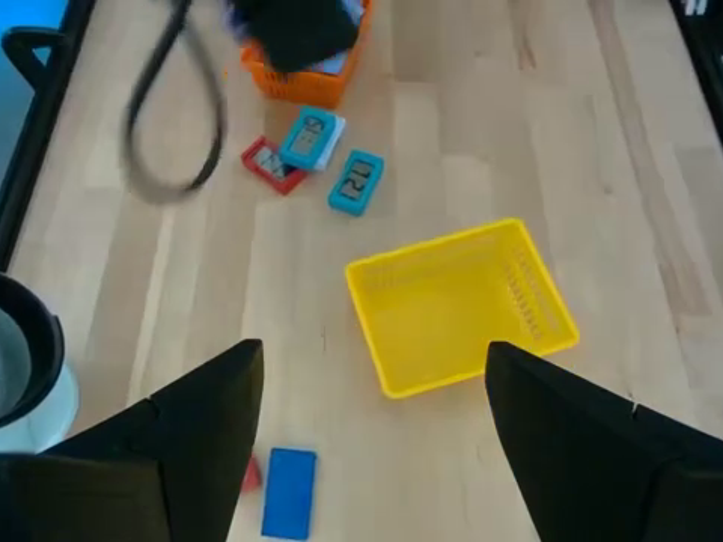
If the robot's leftward approach in the camera view was meant to end in line with the blue block at (288, 494), which error did it make, overshot or stopped short?
A: overshot B: stopped short
-> B: stopped short
When a scanner sweeps this picture from top to bottom, does it reach the small red clock-faced block at (282, 175) later than the blue block at (288, 494)?
A: no B: yes
-> A: no
Is 'go right' good advice for getting the gripper to the small red clock-faced block at (282, 175), judging by the camera view?
A: yes B: no
-> B: no
